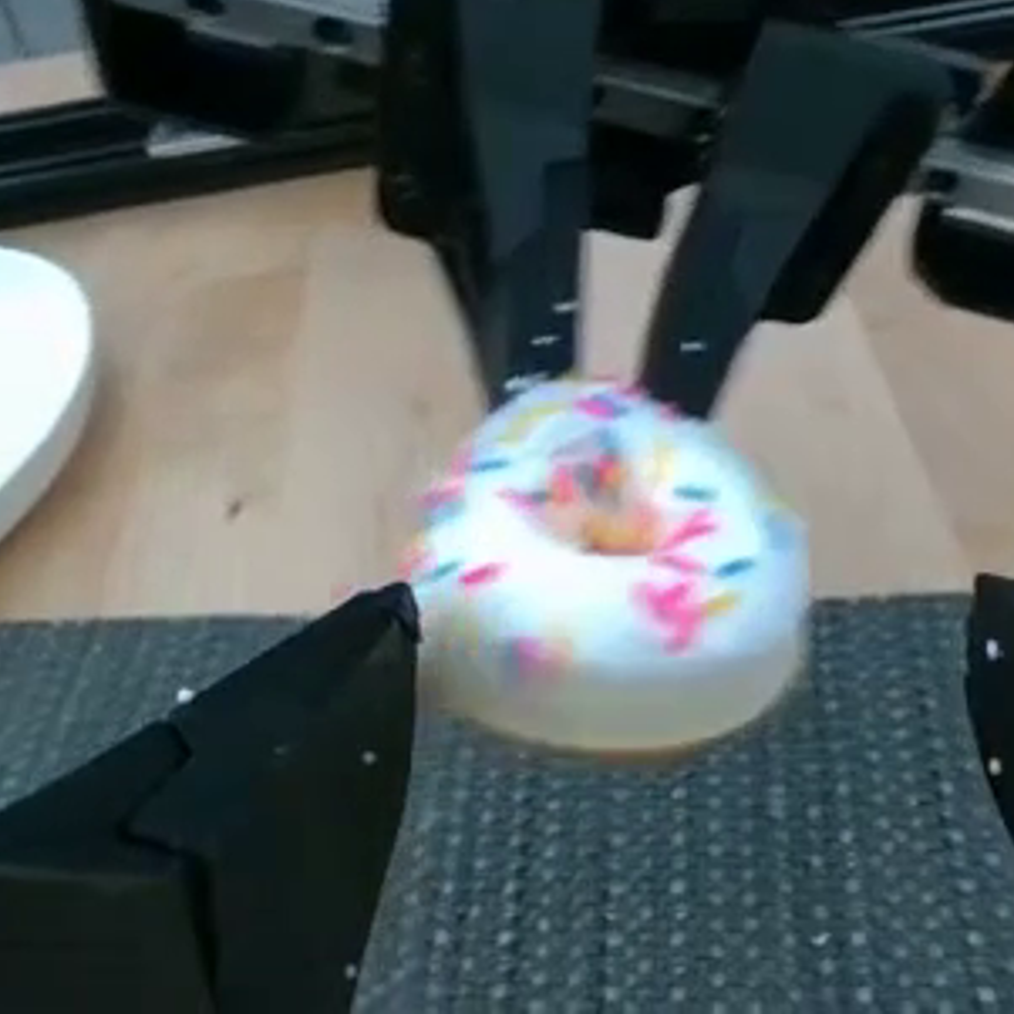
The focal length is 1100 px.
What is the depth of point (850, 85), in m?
0.150
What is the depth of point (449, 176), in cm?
17.2
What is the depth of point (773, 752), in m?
0.247
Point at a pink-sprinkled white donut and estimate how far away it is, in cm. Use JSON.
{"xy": [621, 648], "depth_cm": 10.2}
